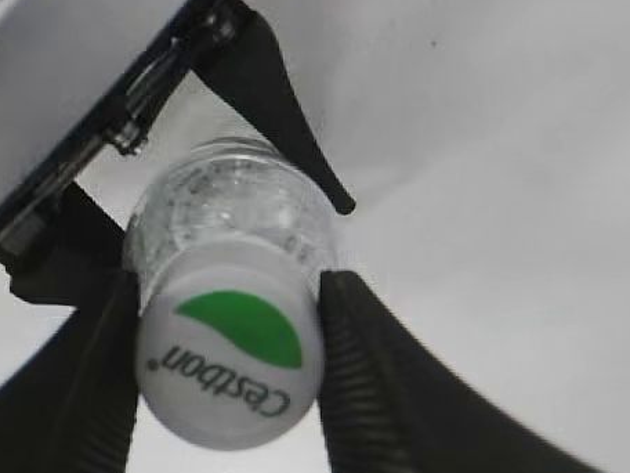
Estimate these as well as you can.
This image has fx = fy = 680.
The straight-line distance between the gripper tips and the white cap located at (224, 351) is 1.1 cm.
